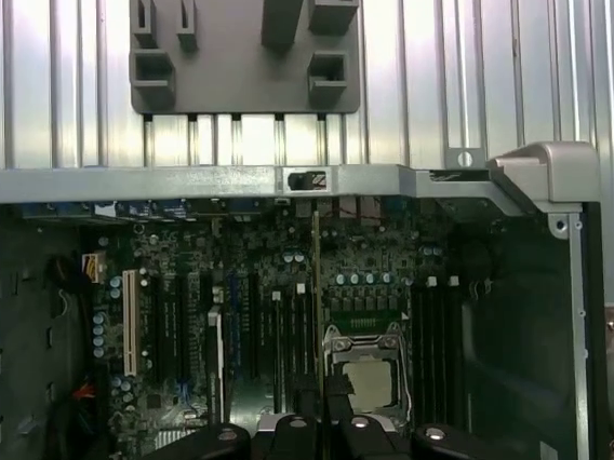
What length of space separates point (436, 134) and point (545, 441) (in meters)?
0.268

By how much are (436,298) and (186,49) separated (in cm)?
31.5

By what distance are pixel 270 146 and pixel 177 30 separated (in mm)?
124

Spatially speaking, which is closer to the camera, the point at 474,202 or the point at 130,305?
the point at 474,202

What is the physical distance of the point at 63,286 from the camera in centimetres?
29.1

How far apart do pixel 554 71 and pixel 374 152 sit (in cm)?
20.5

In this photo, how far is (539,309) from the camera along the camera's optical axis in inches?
11.09

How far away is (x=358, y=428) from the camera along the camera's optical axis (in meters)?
0.114

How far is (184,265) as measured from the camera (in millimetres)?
362

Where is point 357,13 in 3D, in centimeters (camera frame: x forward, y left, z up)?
(40.8, -4.8, 20.7)

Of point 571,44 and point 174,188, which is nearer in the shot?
point 174,188

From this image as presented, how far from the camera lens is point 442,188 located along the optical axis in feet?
0.823

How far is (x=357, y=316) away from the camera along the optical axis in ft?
1.243

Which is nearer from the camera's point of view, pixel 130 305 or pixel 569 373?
pixel 569 373

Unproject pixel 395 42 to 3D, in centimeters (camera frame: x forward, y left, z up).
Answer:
(41.2, -8.5, 18.1)

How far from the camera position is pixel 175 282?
0.354 meters

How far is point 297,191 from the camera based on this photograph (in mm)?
225

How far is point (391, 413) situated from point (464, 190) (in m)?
0.220

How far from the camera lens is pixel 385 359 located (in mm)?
376

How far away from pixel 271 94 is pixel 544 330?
0.287m

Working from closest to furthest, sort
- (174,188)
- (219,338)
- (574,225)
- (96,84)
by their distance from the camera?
(174,188), (574,225), (219,338), (96,84)

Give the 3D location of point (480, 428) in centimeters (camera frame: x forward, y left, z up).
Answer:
(36.7, -14.8, -17.0)

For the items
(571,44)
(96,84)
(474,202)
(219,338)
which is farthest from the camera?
(571,44)
